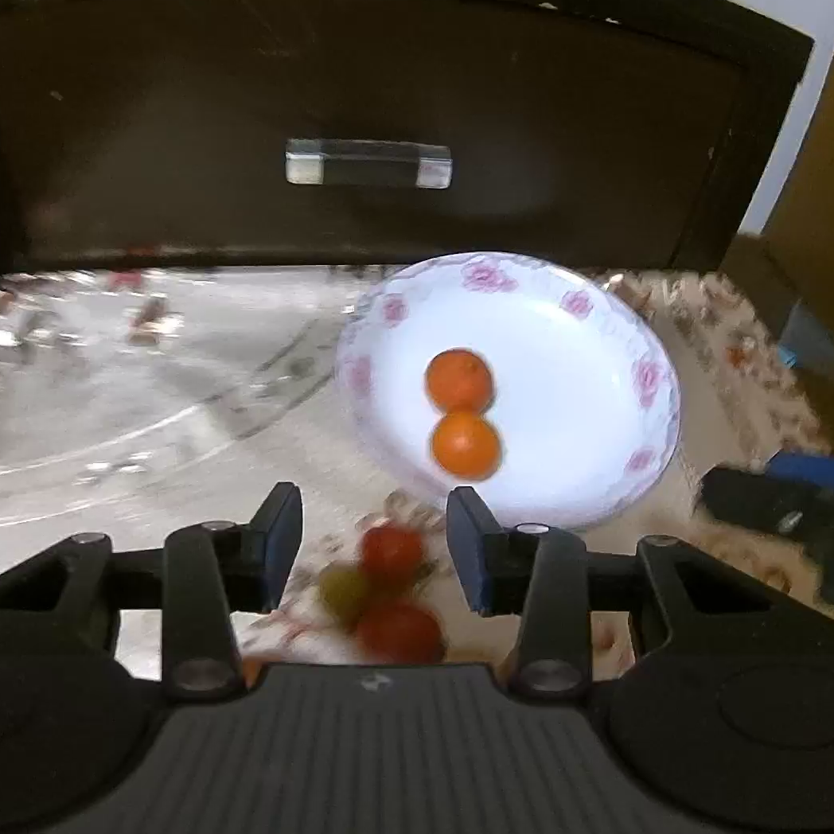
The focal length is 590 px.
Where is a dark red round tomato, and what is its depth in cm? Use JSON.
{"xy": [390, 550], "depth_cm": 23.7}
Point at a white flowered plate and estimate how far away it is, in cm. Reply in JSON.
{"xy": [584, 413], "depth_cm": 30.8}
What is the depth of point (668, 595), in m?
0.073
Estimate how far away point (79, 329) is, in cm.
32.6
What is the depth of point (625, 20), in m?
0.261
